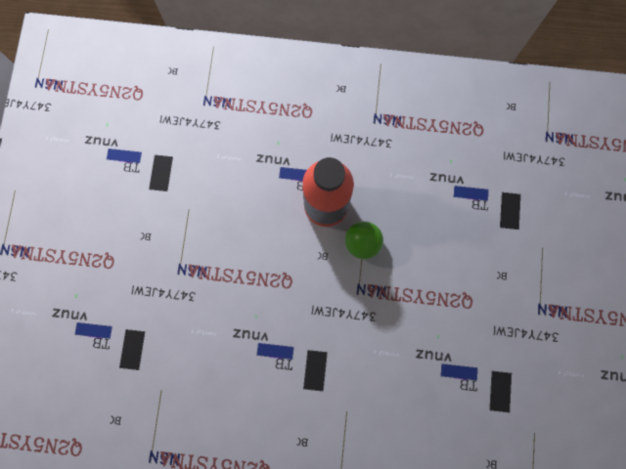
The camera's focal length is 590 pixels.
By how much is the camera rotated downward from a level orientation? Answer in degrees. 80 degrees
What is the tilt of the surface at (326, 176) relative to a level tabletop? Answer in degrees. 0 degrees
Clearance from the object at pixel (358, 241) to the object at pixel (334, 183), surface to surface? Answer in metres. 0.015 metres
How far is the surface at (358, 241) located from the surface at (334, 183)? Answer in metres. 0.108 metres
